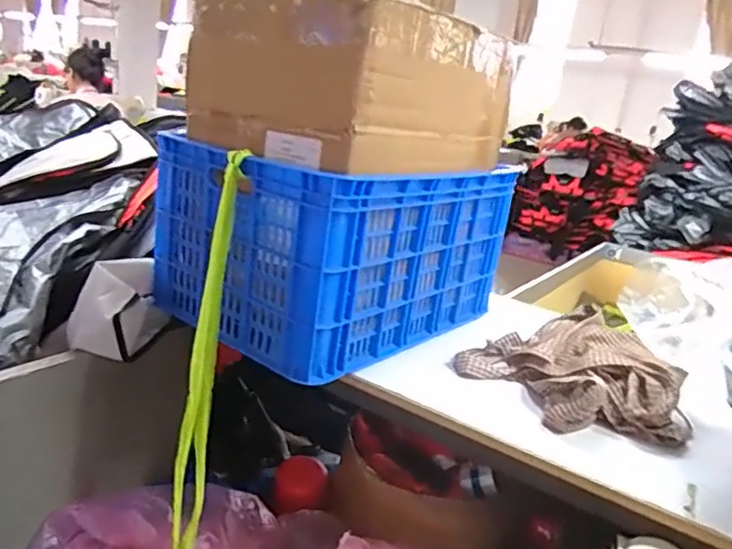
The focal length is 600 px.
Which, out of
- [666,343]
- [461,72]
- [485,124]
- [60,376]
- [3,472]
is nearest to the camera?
[666,343]

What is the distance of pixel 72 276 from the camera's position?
1072 millimetres

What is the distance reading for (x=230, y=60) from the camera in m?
0.991

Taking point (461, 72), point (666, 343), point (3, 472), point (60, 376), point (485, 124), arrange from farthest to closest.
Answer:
1. point (485, 124)
2. point (461, 72)
3. point (60, 376)
4. point (3, 472)
5. point (666, 343)

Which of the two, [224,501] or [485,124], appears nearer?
[224,501]

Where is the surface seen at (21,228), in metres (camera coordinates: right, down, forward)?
(-0.634, -0.085, 1.062)

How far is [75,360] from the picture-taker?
888 millimetres

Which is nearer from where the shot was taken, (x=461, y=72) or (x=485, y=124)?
(x=461, y=72)

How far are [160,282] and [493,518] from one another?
26.14 inches

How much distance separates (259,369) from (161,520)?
0.774 metres

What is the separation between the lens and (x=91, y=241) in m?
1.057

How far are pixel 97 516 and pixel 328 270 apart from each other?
58.1 centimetres

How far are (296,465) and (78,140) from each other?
2.927 feet

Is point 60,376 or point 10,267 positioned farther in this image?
point 10,267

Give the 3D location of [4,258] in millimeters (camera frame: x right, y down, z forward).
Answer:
(-626, -28, 1000)

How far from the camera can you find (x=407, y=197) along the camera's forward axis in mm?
884

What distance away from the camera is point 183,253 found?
98.7 centimetres

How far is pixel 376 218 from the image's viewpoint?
85.1cm

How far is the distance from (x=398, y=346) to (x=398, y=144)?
336 millimetres

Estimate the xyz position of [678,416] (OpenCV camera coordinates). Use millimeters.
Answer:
(456, 208, 898)

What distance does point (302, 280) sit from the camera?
82.2cm

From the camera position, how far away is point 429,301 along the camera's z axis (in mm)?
1050

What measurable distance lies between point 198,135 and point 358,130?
284 millimetres
